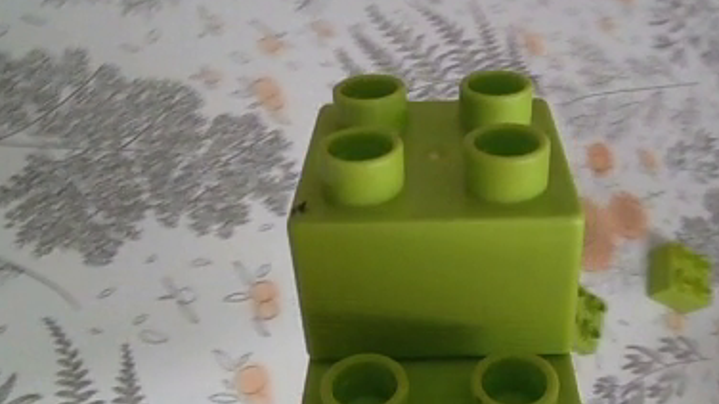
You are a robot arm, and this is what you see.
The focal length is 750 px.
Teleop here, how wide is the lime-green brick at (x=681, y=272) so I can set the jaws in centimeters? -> 3.6 cm
